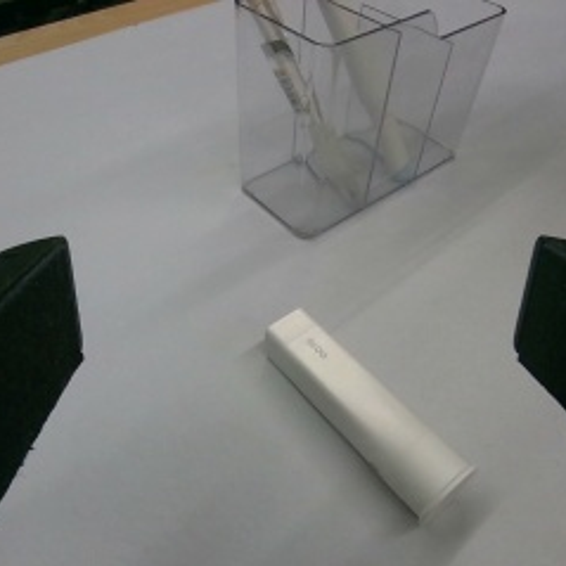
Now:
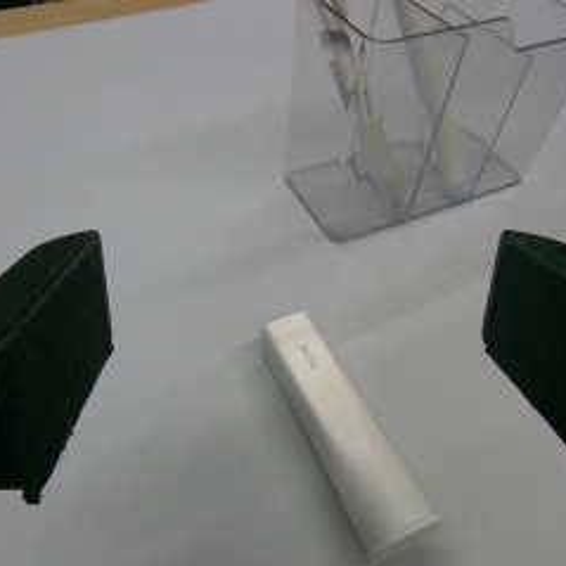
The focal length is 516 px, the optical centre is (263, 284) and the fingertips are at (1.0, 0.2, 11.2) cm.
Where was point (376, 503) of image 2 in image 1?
[416, 468]
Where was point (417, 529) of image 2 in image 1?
[458, 482]
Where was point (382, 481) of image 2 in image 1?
[415, 447]
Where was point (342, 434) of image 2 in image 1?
[368, 413]
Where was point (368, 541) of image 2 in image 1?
[416, 506]
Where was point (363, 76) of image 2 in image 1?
[310, 80]
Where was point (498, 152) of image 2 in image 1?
[432, 134]
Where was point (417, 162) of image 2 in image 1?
[367, 152]
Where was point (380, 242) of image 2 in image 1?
[345, 232]
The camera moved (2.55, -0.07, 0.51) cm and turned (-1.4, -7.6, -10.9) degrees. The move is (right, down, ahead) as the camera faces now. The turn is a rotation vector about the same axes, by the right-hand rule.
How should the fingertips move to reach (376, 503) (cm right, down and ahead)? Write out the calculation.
Same point in image 1: (416, 468)
Lens distortion: small
Corrected for the turn = (416, 468) rotated by (1.4, 7.6, 10.9) degrees = (453, 495)
Parallax in x = 453 - 376 = 77 px
Pixels from centre = 453 - 263 = 190 px
Depth = (focal length · move right - pixels from centre · move ahead) / parallax = (516 · 2.55 - 190 · 0.51) / 77 = (1315.8 - 96.9) / 77 = 1218.9 / 77 = 15.8 cm
Right of the camera = (x - centre x) · depth / focal length = (376 - 263) · 15.8 / 516 = 3.5 cm
Down from the camera = (y - centre y) · depth / focal length = (503 - 284) · 15.8 / 516 = 6.7 cm
Offset = (right, down, depth) - fingertips = (3.5, 6.7, 15.8) - (1.0, 0.2, 11.2) = (2.5, 6.5, 4.6) cm
Between the fingers? no
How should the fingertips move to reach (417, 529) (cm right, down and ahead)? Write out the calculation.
Same point in image 1: (458, 482)
Lens distortion: small
Corrected for the turn = (458, 482) rotated by (1.4, 7.6, 10.9) degrees = (495, 520)
Parallax in x = 495 - 417 = 78 px
Pixels from centre = 495 - 263 = 232 px
Depth = (focal length · move right - pixels from centre · move ahead) / parallax = (516 · 2.55 - 232 · 0.51) / 78 = (1315.8 - 118.32) / 78 = 1197.48 / 78 = 15.4 cm
Right of the camera = (x - centre x) · depth / focal length = (417 - 263) · 15.4 / 516 = 4.6 cm
Down from the camera = (y - centre y) · depth / focal length = (529 - 284) · 15.4 / 516 = 7.3 cm
Offset = (right, down, depth) - fingertips = (4.6, 7.3, 15.4) - (1.0, 0.2, 11.2) = (3.6, 7.1, 4.2) cm
Between the fingers? no
